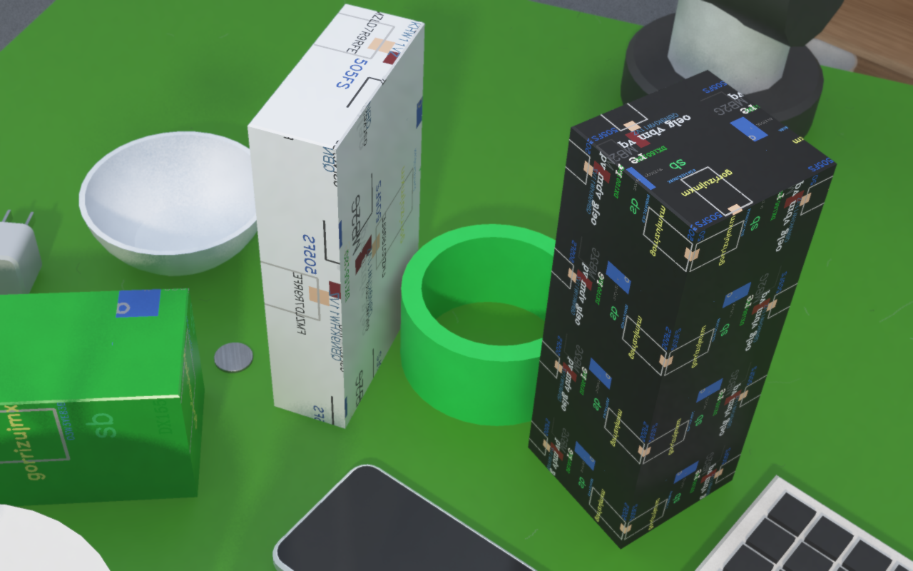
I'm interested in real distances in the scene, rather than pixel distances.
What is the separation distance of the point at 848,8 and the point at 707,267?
1238mm

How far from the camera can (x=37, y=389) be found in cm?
52.7

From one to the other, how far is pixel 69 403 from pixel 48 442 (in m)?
0.03

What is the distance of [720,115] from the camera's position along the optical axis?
0.48 m

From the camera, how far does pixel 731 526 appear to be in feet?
1.90

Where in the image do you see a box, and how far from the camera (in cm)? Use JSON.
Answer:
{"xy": [668, 297], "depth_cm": 45.9}

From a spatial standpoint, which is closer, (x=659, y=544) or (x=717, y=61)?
(x=659, y=544)

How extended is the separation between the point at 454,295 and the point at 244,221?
0.13m

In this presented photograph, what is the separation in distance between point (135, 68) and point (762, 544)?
50.4 cm

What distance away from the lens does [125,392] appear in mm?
527

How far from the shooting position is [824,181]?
46.3 cm

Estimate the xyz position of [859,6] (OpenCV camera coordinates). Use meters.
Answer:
(0.510, -0.352, 1.574)

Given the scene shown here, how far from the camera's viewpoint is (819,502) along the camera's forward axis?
1.895 feet

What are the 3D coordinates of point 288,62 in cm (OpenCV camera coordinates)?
(-11.2, -14.8, 82.7)

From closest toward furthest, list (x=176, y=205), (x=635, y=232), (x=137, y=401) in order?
1. (x=635, y=232)
2. (x=137, y=401)
3. (x=176, y=205)

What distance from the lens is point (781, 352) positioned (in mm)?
660

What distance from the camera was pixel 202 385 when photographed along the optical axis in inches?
24.28

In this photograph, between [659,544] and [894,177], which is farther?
[894,177]
